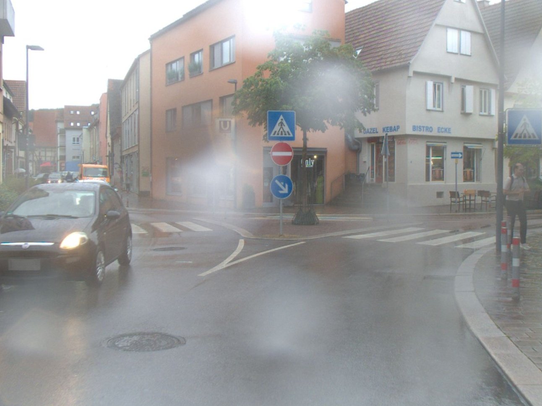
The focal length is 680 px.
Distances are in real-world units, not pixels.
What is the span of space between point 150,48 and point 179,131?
7.48 meters

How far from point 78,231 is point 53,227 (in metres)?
0.37

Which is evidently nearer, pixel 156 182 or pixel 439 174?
pixel 439 174

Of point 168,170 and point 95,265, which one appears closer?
point 95,265

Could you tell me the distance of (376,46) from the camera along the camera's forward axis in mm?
36917

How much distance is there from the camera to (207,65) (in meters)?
37.3

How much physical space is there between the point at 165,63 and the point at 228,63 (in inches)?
386

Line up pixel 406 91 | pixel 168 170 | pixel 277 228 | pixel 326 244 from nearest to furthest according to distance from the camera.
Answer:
pixel 326 244 → pixel 277 228 → pixel 406 91 → pixel 168 170

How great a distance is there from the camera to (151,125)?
50.2 metres

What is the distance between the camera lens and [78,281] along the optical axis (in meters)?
9.66

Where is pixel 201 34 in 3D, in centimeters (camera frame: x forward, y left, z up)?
(3780, 386, 903)

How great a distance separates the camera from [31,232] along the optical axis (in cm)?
951

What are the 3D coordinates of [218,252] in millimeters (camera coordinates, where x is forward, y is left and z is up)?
(14253, 1104, -978)

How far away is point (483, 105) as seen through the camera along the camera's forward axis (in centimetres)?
3641

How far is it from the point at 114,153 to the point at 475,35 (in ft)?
165

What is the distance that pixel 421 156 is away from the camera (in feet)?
111

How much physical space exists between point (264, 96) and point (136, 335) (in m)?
15.1

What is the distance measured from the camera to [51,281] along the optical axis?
9551 mm

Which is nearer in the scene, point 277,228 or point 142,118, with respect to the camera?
point 277,228

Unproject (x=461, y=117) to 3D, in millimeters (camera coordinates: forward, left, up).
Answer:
(35205, -9982, 4295)

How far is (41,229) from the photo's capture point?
9497mm

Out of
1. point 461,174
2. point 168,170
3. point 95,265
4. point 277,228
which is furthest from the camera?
point 168,170

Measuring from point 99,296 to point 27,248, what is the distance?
1191mm
